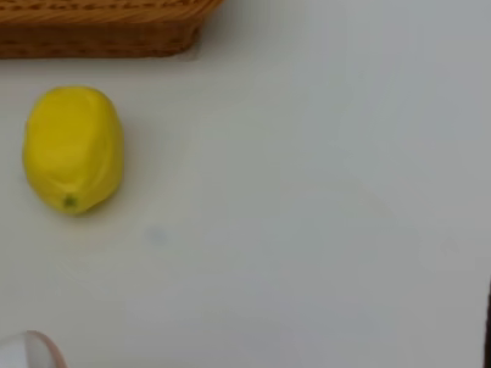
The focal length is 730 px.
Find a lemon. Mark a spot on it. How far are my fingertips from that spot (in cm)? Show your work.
Where the fingertips would meet: at (227, 313), depth ≈ 12.0 cm
Lemon: at (73, 144), depth ≈ 42.4 cm
Ahead = object depth - fingertip depth = 42.4 - 12.0 = 30.4 cm
Right of the fingertips ≈ -7.7 cm
Down from the fingertips ≈ -2.0 cm
Total distance = √(ahead² + right² + down²) = √(30.4² + (-7.7)² + (-2.0)²) = 31.4 cm
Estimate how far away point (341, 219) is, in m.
0.436
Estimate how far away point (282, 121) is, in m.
0.489
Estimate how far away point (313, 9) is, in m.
0.561
